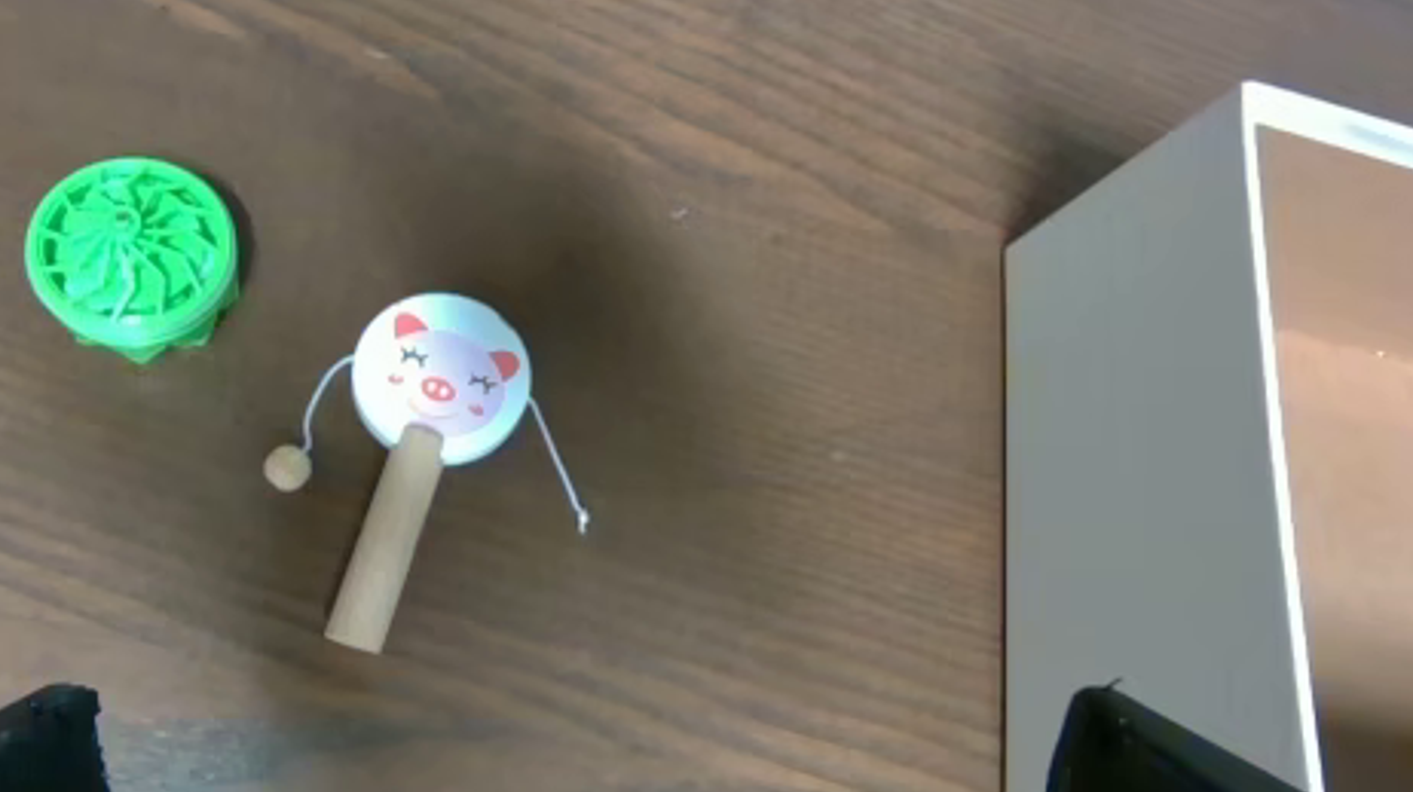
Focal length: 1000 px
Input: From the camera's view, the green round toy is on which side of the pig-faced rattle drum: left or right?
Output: left
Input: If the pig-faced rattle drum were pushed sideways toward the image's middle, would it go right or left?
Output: right
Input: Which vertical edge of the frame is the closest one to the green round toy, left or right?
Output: left
